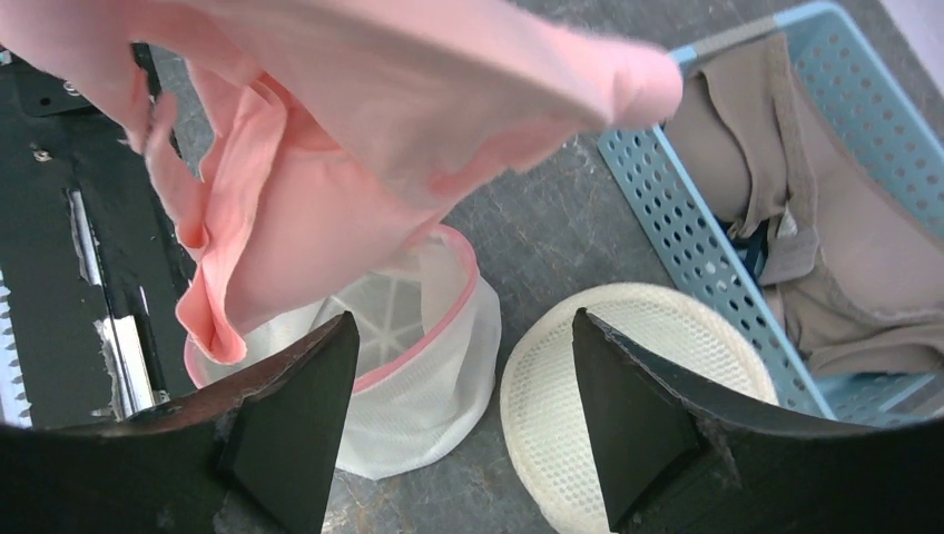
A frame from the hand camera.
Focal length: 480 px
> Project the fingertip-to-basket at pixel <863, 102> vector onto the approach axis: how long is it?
26.3 centimeters forward.
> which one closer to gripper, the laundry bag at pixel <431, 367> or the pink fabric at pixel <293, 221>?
Closer one's the pink fabric.
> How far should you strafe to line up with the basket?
Close to 31.7 centimeters right.
